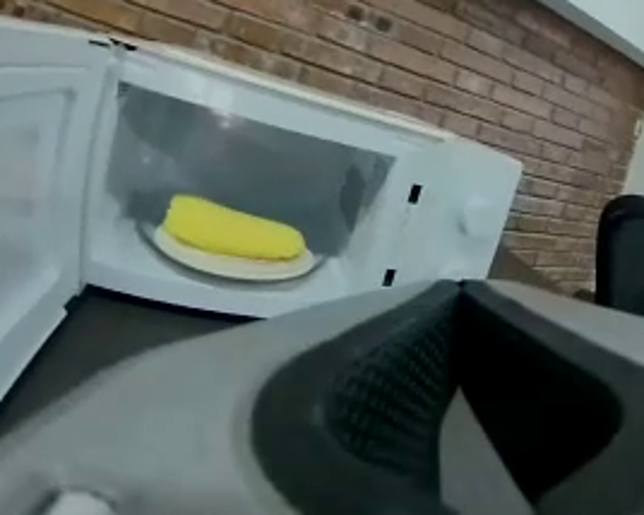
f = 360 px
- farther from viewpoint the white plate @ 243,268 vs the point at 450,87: point at 450,87
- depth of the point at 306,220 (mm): 509
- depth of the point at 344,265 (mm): 466
